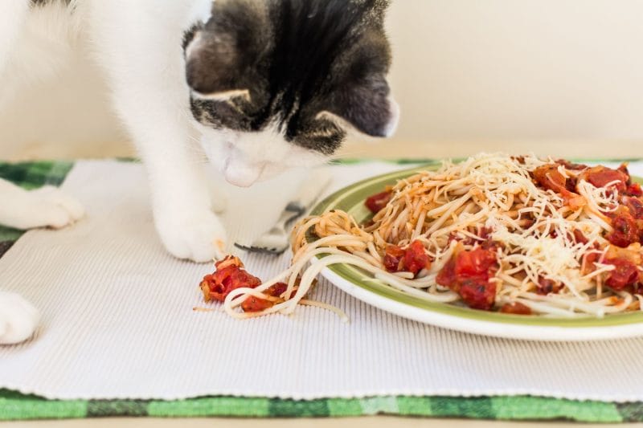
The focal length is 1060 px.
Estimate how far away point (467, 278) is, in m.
0.51
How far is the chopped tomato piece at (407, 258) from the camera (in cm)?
54.1
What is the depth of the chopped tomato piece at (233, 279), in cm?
55.1
